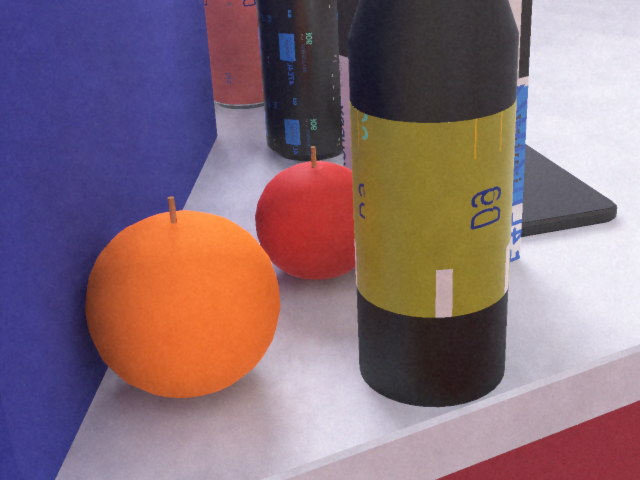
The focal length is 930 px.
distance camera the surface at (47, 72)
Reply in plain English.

The camera sees the surface at (47, 72) at a depth of 13.1 inches.

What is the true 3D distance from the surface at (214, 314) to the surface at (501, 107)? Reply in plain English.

The surface at (214, 314) and the surface at (501, 107) sit about 4.9 inches from each other.

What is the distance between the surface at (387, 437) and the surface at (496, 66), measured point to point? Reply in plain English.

A straight line from the surface at (387, 437) to the surface at (496, 66) would be 5.5 inches long.

